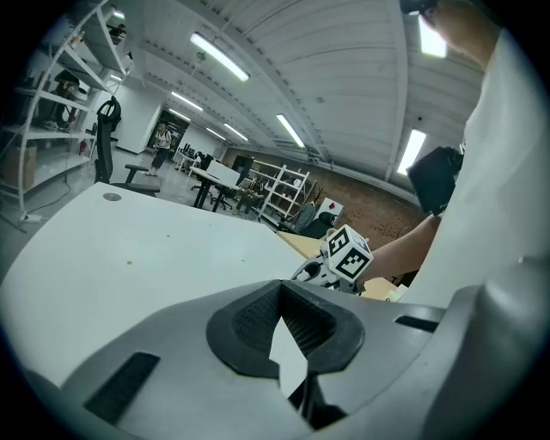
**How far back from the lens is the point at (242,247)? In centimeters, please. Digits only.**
39.8

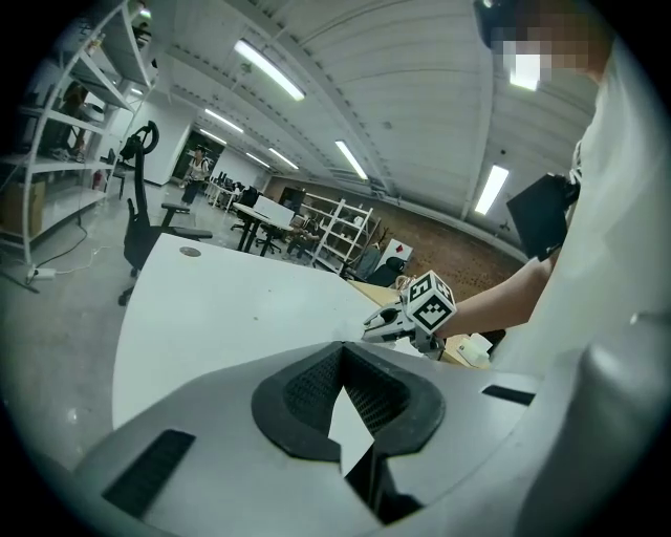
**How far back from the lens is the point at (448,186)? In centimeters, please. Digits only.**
252.9

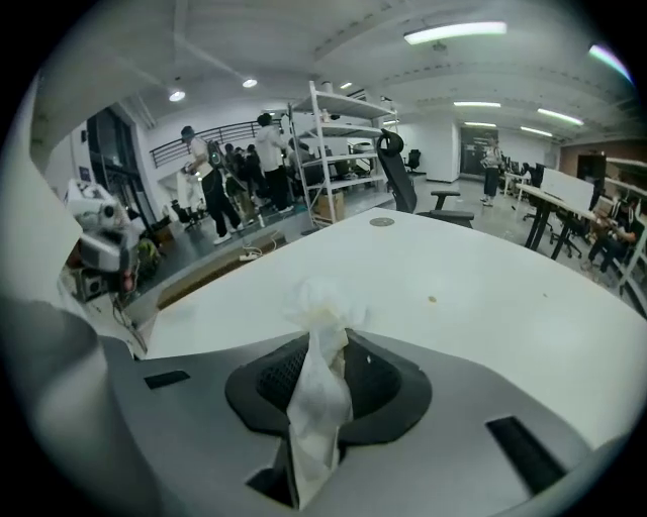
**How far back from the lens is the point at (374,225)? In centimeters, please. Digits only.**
33.3

